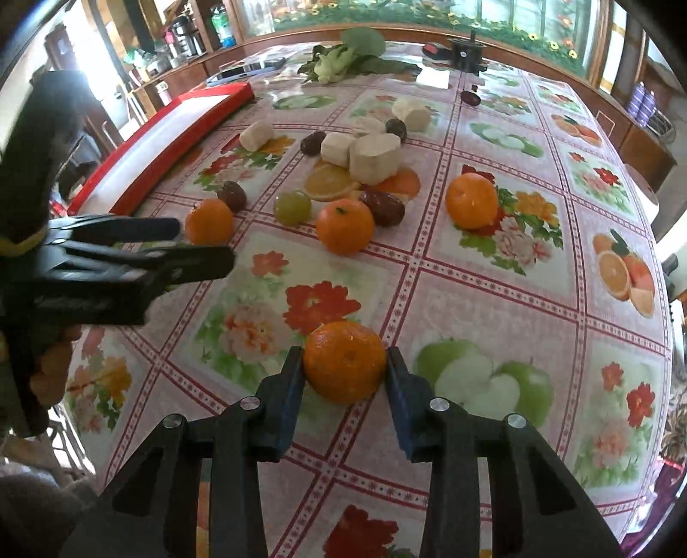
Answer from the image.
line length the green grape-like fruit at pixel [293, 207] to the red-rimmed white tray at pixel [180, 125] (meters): 0.34
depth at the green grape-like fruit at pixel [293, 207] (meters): 0.16
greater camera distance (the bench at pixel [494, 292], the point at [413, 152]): point at [413, 152]
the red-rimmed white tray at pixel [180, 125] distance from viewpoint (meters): 0.30
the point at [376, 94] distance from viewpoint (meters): 0.26
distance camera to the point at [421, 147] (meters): 0.20
